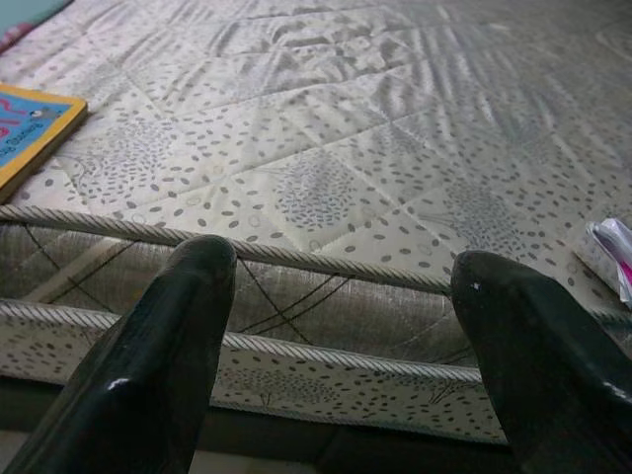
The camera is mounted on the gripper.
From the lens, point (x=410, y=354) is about 12 in away.
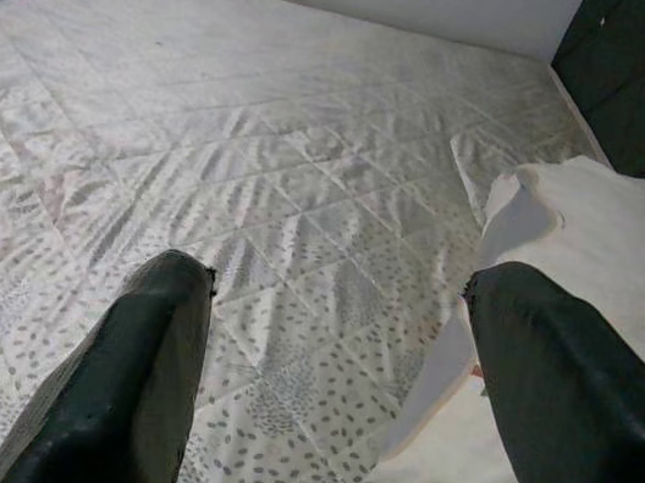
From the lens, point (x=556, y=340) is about 3 in away.
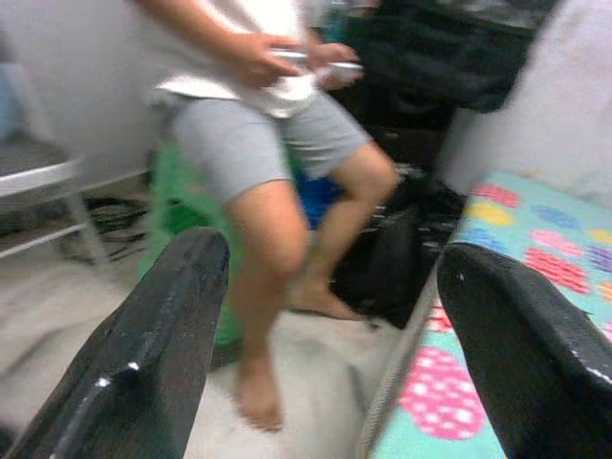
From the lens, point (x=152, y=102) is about 28 in away.
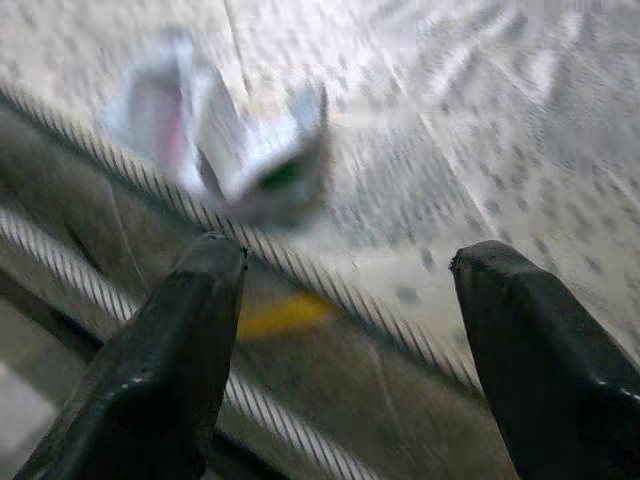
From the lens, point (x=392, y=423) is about 6 in away.
